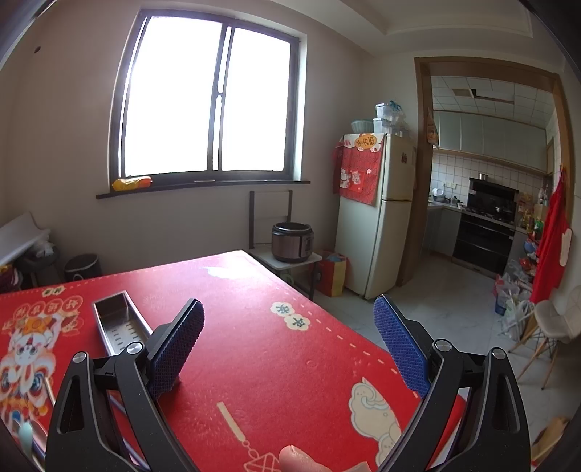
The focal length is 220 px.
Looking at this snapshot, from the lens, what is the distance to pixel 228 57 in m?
1.19

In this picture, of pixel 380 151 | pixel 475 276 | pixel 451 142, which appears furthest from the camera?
pixel 451 142

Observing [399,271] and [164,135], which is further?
[399,271]

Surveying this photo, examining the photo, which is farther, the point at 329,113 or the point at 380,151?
the point at 329,113

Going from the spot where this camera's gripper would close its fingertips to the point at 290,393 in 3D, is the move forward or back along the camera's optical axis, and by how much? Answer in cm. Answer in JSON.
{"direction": "forward", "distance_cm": 14.7}

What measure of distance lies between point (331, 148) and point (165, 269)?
1.73 m

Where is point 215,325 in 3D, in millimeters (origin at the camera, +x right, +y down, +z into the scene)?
(-143, 170, 418)

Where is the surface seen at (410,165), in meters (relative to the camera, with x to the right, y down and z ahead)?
(1.034, -0.636, 1.584)

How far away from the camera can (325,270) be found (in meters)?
1.88

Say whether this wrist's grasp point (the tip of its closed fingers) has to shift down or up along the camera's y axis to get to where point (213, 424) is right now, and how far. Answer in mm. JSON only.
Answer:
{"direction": "down", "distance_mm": 206}

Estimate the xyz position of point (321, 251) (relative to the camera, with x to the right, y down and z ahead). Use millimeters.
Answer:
(317, 89, 2012)

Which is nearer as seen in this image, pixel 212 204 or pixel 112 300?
pixel 112 300

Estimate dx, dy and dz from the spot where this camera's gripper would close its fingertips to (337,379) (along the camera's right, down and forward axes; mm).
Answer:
(80, 182, 171)

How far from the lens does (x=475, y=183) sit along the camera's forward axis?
96.50 inches

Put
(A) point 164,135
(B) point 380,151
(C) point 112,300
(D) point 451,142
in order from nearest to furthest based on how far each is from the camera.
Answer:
(C) point 112,300 < (A) point 164,135 < (B) point 380,151 < (D) point 451,142

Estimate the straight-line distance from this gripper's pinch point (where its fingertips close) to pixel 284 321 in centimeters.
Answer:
34.4

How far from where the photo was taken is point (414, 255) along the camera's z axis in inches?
81.44

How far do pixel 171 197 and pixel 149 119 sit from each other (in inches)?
22.21

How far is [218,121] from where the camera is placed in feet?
4.46

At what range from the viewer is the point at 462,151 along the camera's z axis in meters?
2.40

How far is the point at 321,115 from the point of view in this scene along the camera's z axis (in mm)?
1704

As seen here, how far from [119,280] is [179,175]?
986mm

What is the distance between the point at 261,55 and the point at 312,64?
0.45 m

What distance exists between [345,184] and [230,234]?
3.345ft

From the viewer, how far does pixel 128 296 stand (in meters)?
0.40

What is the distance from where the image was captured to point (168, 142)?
122.3cm

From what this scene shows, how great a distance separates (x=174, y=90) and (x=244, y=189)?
887mm
